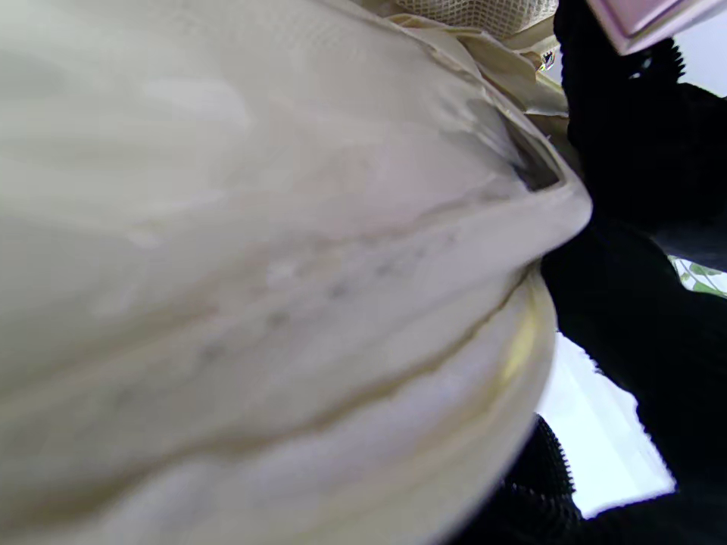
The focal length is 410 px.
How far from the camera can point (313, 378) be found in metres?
0.067

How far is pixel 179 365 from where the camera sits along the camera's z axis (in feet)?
0.204

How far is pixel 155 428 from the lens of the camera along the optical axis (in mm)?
59

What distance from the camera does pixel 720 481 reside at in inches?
2.01

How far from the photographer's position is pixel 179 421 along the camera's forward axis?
6.0cm

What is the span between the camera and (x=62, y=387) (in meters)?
0.060

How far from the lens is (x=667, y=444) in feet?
0.188

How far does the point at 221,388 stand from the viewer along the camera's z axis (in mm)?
63
